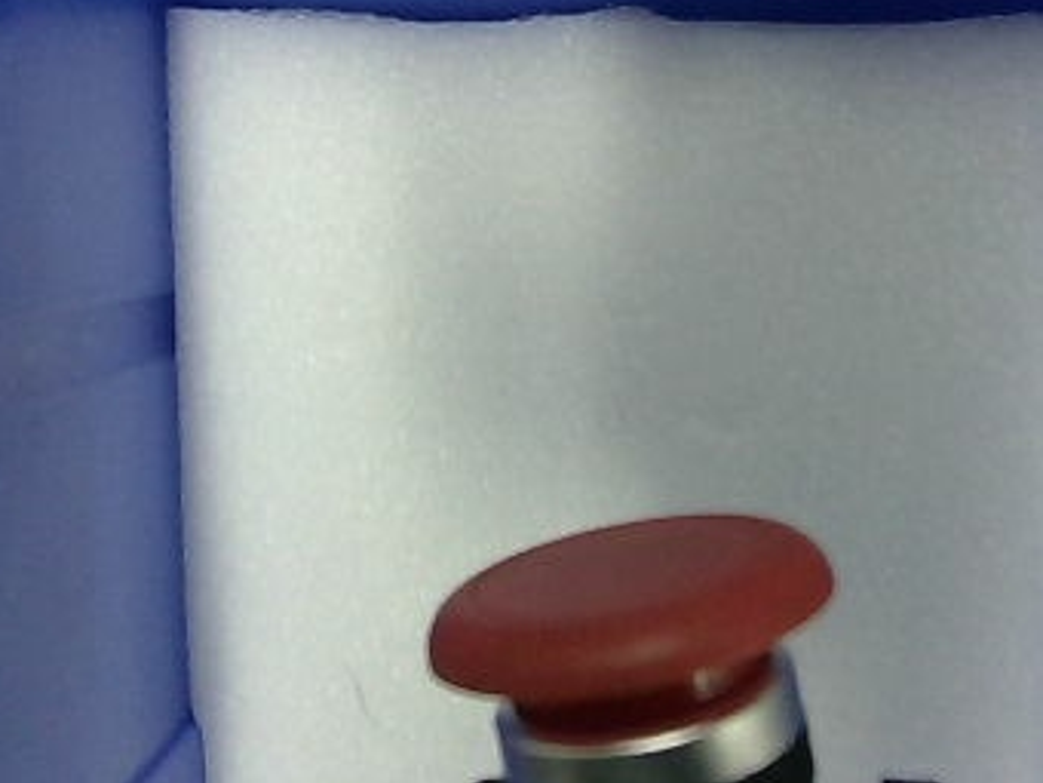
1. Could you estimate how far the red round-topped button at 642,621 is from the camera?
Approximately 146 mm.
